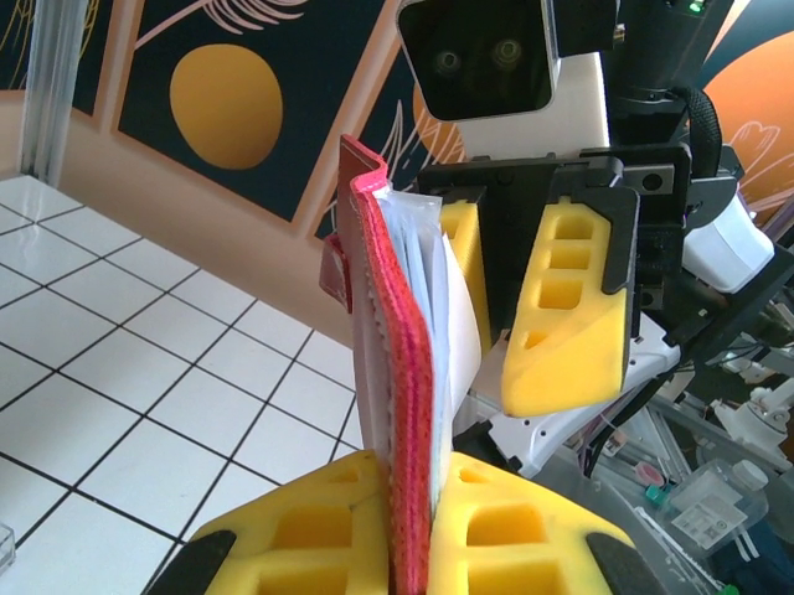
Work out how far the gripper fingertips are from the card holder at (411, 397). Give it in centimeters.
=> Approximately 3.5 centimeters
